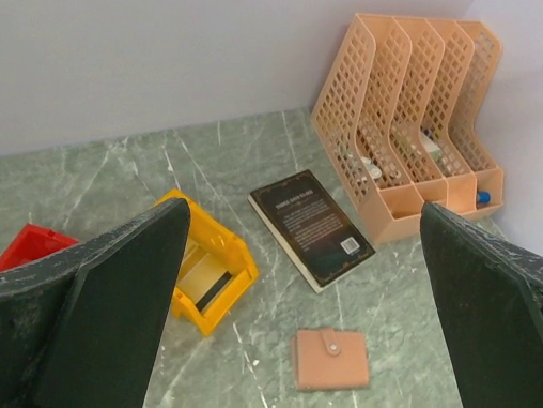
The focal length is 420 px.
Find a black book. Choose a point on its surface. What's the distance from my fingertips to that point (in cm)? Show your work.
Where the fingertips would meet: pixel (310, 206), depth ≈ 14.9 cm
Black book: pixel (304, 217), depth ≈ 75.1 cm
Forward = object depth − fingertip depth = 75.1 − 14.9 = 60.2 cm
Right of the fingertips ≈ -0.6 cm
Down from the fingertips ≈ 9.6 cm
Straight-line distance = √(forward² + right² + down²) = √(60.2² + (-0.6)² + 9.6²) = 61.0 cm
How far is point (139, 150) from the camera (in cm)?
75.4
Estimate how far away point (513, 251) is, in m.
0.10
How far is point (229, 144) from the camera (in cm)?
82.5
